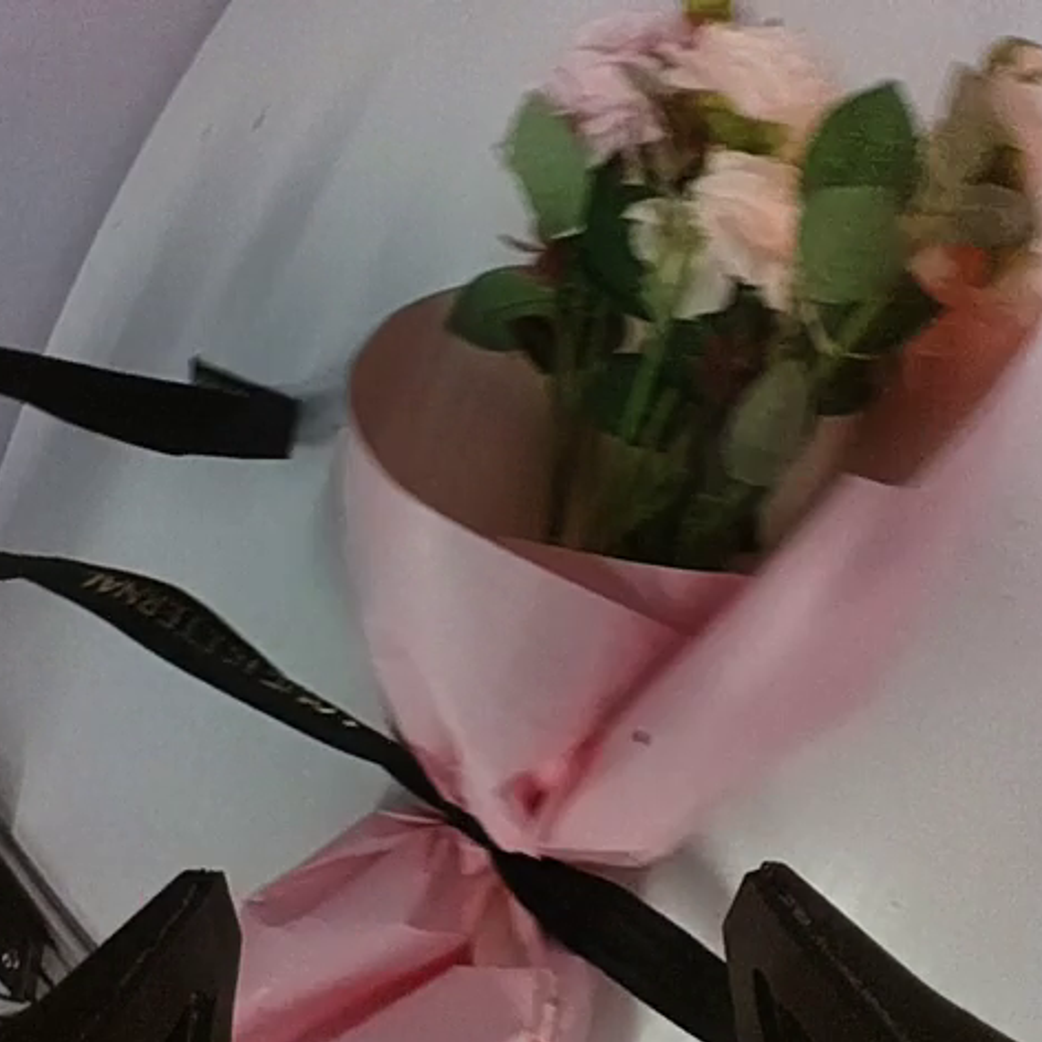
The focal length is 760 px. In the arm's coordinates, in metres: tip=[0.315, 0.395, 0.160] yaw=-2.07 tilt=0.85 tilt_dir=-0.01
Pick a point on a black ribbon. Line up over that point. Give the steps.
Black ribbon: pixel (581, 910)
Where the gripper would land: (675, 822)
Offset right in the image ≈ -0.034 m
Offset up in the image ≈ -0.031 m
Image right, in the arm's axes = (cos(yaw), sin(yaw)) = (cos(-2.07), sin(-2.07)) = (-0.479, -0.878)
Image up, in the arm's axes = (-sin(yaw), cos(yaw)) = (0.878, -0.479)
Move = offset right × image right + offset up × image up = -0.034 × (-0.479, -0.878) + (-0.031) × (0.878, -0.479) = (-0.011, 0.045) m
New position = tip + move = (0.315, 0.395) + (-0.011, 0.045) = (0.304, 0.440) m
Distance to move = √((-0.011)² + 0.045²) = 0.046 m
Lined up before moving (within 0.02 m)? 0.046 ≥ 0.02, so no
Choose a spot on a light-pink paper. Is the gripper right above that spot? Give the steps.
Light-pink paper: pixel (581, 696)
Where the gripper would land: (675, 822)
Offset right in the image ≈ -0.020 m
Offset up in the image ≈ 0.034 m
Image right, in the arm's axes = (cos(yaw), sin(yaw)) = (cos(-2.07), sin(-2.07)) = (-0.479, -0.878)
Image up, in the arm's axes = (-sin(yaw), cos(yaw)) = (0.878, -0.479)
Move = offset right × image right + offset up × image up = -0.020 × (-0.479, -0.878) + 0.034 × (0.878, -0.479) = (0.039, 0.001) m
New position = tip + move = (0.315, 0.395) + (0.039, 0.001) = (0.354, 0.396) m
Distance to move = √(0.039² + 0.001²) = 0.039 m
Lined up (within 0.02 m)? 0.039 ≥ 0.02, so no
